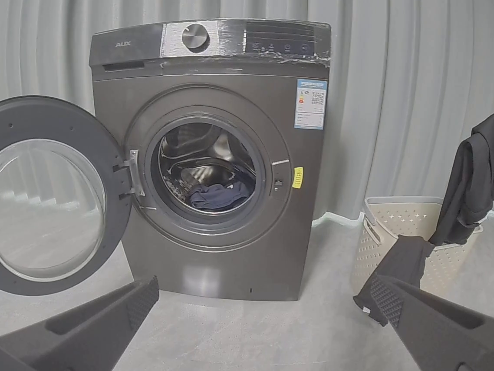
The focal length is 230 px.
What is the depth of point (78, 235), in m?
0.437
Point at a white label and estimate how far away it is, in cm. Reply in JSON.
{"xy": [311, 98], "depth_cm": 48.6}
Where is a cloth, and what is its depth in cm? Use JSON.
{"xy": [206, 198], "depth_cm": 75.4}
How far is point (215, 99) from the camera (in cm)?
50.2
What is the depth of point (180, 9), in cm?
89.0
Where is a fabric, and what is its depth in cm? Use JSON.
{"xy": [403, 263], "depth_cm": 50.2}
